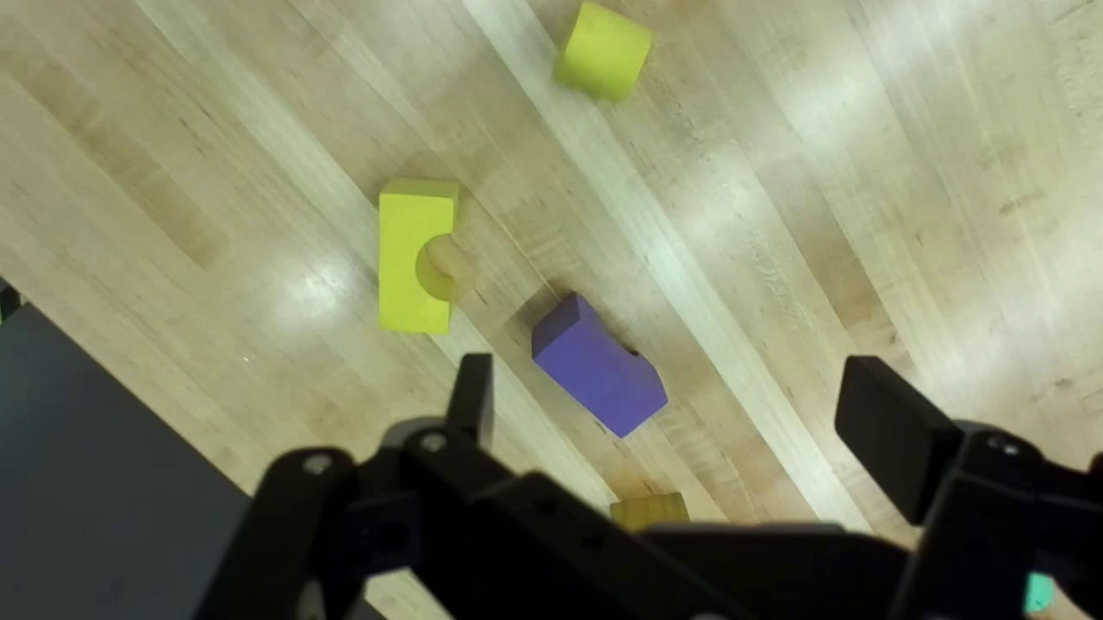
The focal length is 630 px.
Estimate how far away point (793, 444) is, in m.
0.43
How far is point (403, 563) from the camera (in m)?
0.11
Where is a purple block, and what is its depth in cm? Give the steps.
Location: (601, 370)
Edge pixels: (544, 316), (649, 419)
Size in pixels = √((649 − 544)² + (419 − 316)²) = 147 px
True size ≈ 8.5 cm
Depth = focal length × true size ÷ size in pixels = 630 × 8.5 ÷ 147 = 36.4 cm
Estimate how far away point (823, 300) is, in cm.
38.5
